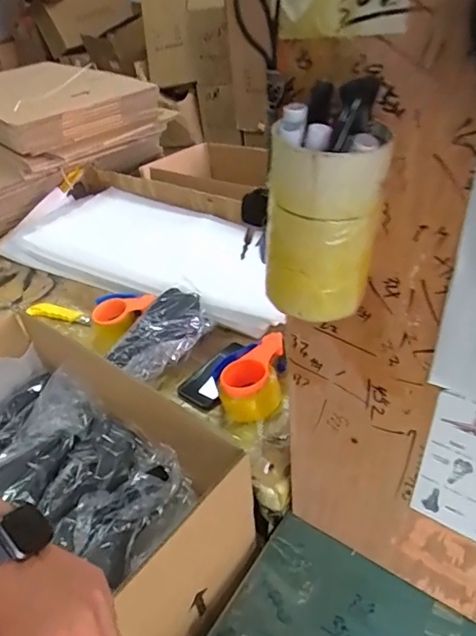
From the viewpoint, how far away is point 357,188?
0.979 feet

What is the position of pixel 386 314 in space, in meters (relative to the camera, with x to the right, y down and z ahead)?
(0.133, -0.003, 0.422)

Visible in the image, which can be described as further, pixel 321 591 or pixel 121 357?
pixel 121 357

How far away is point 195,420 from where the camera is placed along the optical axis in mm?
663

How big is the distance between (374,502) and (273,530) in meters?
0.195

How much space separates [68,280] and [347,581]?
87.9cm

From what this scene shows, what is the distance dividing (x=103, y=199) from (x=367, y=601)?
1.143m

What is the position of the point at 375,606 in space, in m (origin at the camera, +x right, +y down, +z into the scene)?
(0.184, 0.385, 0.629)

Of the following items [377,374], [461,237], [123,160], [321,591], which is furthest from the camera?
[123,160]

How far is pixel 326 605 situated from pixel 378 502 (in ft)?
0.571

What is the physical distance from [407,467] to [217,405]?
36.8cm

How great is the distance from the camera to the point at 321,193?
302 mm

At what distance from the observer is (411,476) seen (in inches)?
20.57

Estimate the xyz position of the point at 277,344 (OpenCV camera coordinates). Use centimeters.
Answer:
(6.9, 4.5, 81.5)

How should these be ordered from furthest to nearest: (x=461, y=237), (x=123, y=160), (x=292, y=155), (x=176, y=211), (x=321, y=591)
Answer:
(x=123, y=160) → (x=176, y=211) → (x=321, y=591) → (x=461, y=237) → (x=292, y=155)

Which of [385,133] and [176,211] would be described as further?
[176,211]

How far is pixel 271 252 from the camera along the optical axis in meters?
0.359

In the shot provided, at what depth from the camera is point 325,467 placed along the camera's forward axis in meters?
0.612

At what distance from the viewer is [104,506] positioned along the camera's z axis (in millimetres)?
708

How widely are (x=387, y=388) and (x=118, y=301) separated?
66.3 centimetres

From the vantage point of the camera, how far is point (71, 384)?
875 millimetres

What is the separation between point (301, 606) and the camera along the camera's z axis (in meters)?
0.637

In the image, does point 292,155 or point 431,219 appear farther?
point 431,219
